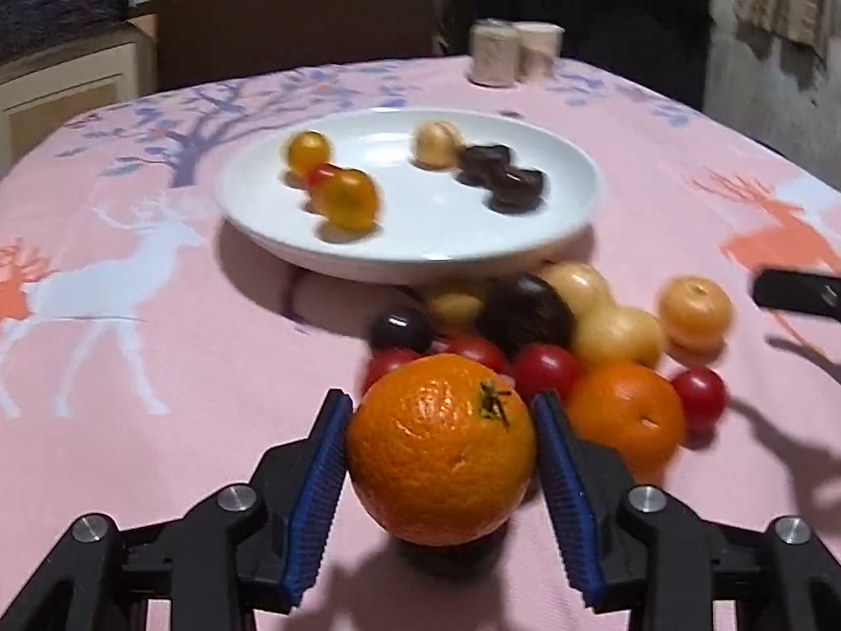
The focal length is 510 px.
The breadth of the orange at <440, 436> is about 1.7 inches.
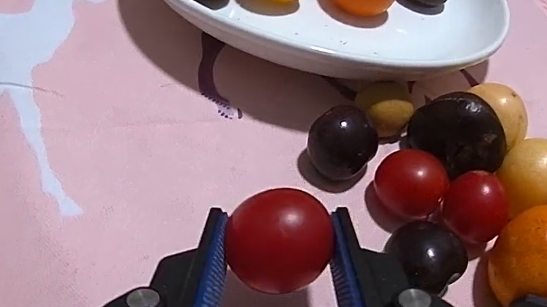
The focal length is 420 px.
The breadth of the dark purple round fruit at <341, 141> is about 1.2 inches.
